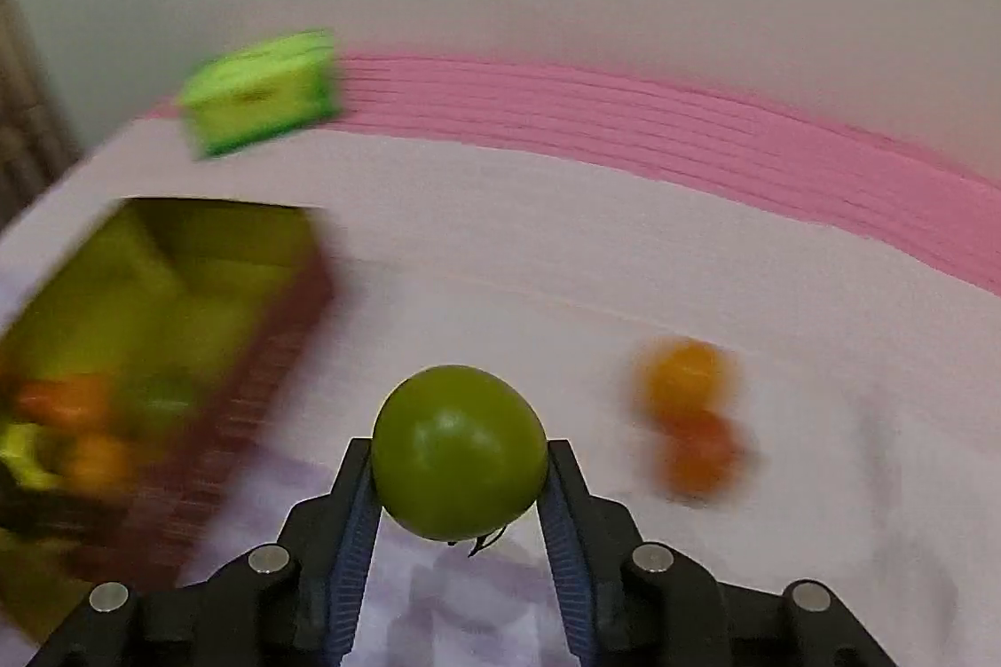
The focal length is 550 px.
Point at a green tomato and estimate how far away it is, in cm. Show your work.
Location: (459, 442)
Endpoints: (371, 453), (547, 453)
Apparent size = 547 - 371 = 176 px
True size ≈ 3.5 cm
Distance from the camera = focal length · true size / apparent size = 550 · 3.5 / 176 = 10.9 cm
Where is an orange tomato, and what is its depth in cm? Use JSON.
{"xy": [685, 378], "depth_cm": 19.4}
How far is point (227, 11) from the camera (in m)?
0.558
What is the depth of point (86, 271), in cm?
29.4
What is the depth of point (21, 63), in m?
0.795
